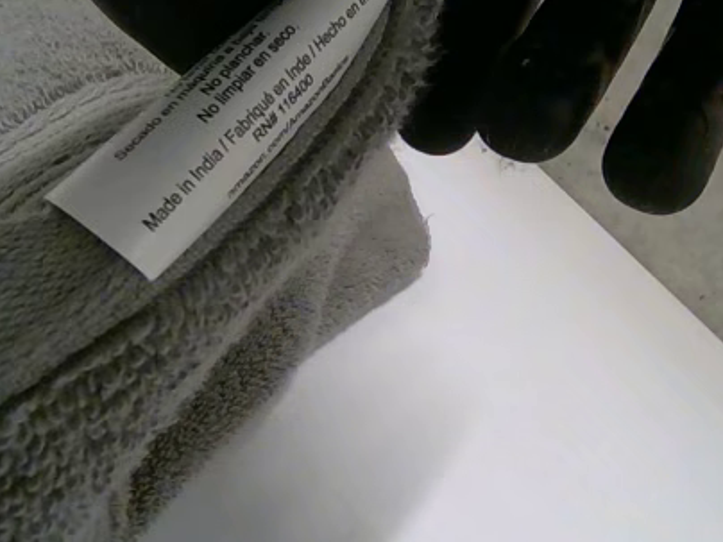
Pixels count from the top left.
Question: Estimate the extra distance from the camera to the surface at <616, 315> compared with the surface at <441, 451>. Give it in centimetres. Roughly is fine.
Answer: roughly 25 centimetres

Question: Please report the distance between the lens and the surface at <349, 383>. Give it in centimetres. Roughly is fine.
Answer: roughly 29 centimetres

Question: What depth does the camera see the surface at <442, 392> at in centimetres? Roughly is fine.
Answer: roughly 32 centimetres

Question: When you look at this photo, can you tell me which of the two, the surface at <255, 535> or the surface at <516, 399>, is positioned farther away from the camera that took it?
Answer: the surface at <516, 399>

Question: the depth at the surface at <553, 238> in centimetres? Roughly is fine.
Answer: roughly 59 centimetres

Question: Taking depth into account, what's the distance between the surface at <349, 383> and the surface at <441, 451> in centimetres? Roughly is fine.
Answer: roughly 5 centimetres

